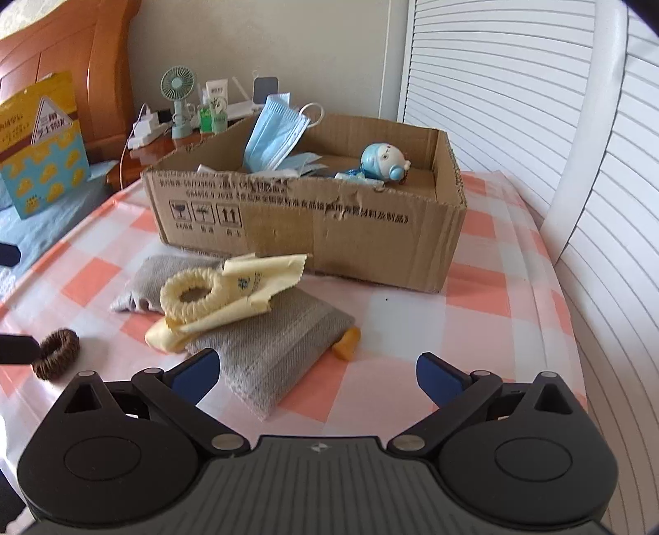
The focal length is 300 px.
Prompt: How much farther off is the surface at (452, 91) than the surface at (569, 239)? Tell me briefly.
Response: About 0.276 m.

Prompt: The surface at (346, 120) and the surface at (444, 150): which is further from the camera? Tell me briefly.
Response: Looks like the surface at (346, 120).

Prompt: I want to know how far the surface at (333, 150) is from the camera. Answer in a sentence.
Response: Its depth is about 0.404 m.

